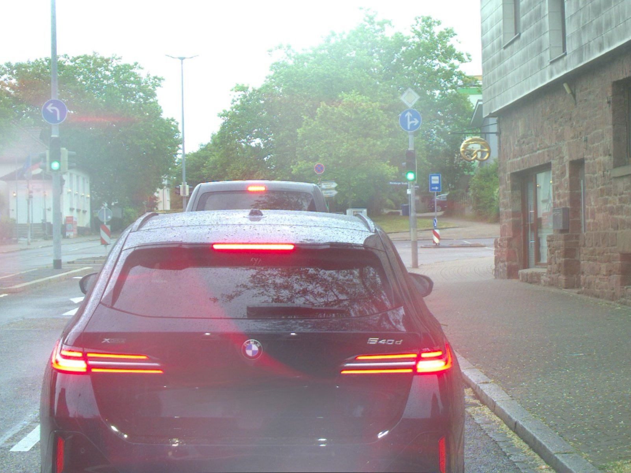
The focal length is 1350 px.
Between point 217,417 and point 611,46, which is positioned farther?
point 611,46

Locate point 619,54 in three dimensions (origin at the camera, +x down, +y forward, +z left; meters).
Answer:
(-2.47, 18.46, -4.15)

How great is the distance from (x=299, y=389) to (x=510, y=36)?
21167mm

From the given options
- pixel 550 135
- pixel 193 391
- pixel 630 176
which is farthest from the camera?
pixel 550 135

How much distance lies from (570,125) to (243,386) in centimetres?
1762

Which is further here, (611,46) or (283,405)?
(611,46)

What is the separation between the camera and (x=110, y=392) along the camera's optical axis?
17.4 ft

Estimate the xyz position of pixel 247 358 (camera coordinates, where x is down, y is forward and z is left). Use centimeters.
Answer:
(47, 528, 27)

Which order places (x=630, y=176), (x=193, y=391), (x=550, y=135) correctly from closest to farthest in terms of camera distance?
(x=193, y=391), (x=630, y=176), (x=550, y=135)

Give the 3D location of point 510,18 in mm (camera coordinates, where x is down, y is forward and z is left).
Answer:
(-4094, 25582, -3685)

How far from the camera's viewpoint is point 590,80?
20.9 meters

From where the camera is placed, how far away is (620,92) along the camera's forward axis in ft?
62.9

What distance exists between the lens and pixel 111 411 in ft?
17.4

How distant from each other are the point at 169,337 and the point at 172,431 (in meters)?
0.37

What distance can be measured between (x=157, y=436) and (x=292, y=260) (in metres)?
0.88

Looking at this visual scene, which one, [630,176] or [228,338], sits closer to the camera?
[228,338]

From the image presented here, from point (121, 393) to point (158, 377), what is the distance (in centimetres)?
17

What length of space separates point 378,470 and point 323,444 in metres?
0.24

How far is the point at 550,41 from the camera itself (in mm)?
22189

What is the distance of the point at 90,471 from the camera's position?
17.4 ft

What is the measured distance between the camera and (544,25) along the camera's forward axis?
22.7 m

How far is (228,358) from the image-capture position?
5.31 m

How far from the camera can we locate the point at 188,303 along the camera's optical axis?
17.3 feet
